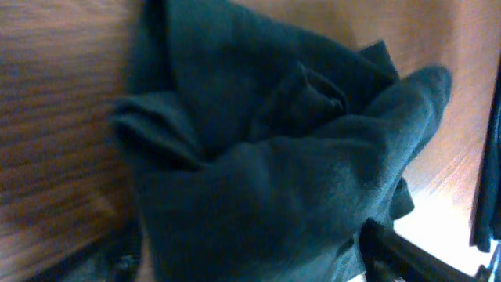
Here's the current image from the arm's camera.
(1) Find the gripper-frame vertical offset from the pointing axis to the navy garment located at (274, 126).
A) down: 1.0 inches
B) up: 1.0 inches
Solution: B)
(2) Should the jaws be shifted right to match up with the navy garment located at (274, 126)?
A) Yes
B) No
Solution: A)
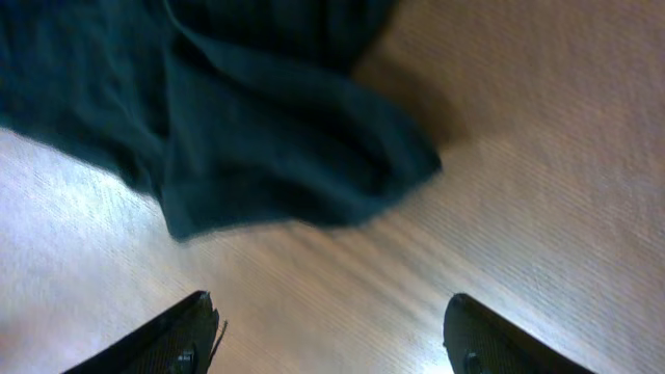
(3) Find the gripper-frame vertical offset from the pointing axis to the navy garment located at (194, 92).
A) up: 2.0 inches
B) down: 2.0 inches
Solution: A)
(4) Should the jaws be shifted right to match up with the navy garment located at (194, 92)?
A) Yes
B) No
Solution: B)
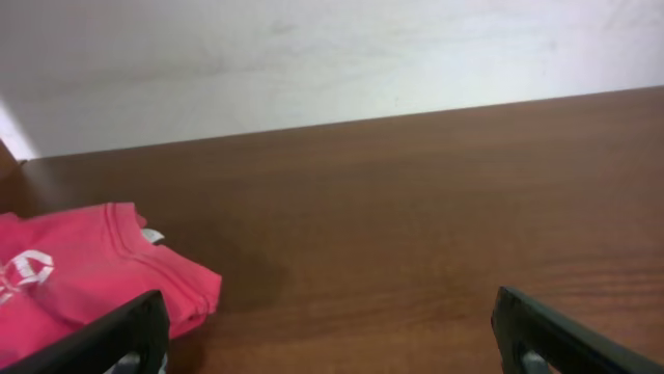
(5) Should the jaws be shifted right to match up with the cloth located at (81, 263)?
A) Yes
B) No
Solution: B)
